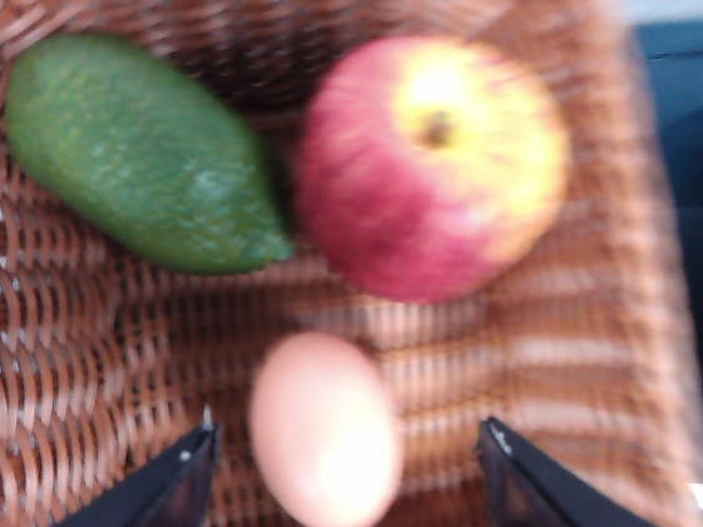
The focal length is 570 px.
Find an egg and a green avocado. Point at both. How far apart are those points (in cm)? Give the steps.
Egg: at (323, 413), depth ≈ 15.7 cm
Green avocado: at (119, 134), depth ≈ 13.7 cm
Difference across the image ≈ 8.5 cm
Depth difference = 15.7 - 13.7 = 2.0 cm
Total distance = sqrt(difference across the image^2 + depth difference^2) = sqrt(8.5^2 + 2.0^2) = 8.7 cm
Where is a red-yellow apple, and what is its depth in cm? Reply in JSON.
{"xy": [432, 168], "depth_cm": 12.8}
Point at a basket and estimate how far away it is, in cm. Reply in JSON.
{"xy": [83, 354], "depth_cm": 17.5}
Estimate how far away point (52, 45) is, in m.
0.136
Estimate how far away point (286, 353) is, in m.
0.164
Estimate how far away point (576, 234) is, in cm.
17.1
